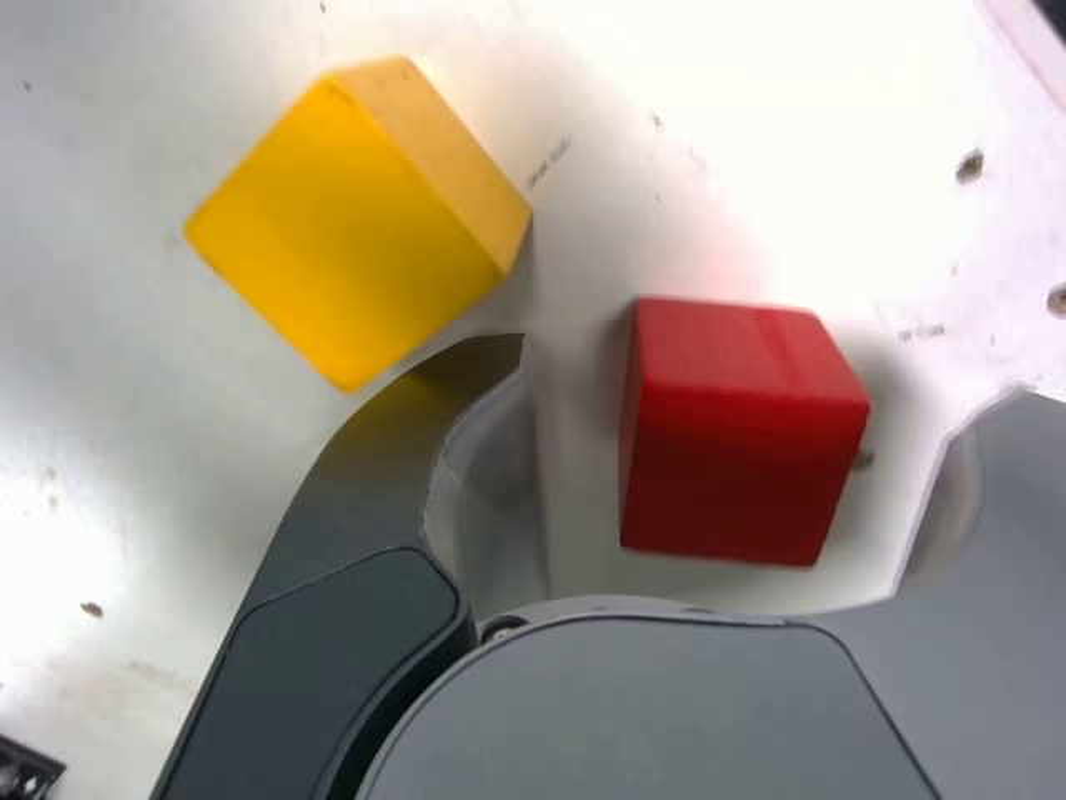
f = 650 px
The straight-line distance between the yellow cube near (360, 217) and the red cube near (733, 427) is 7 cm.
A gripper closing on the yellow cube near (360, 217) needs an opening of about 5 cm.
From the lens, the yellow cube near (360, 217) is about 10 cm away.
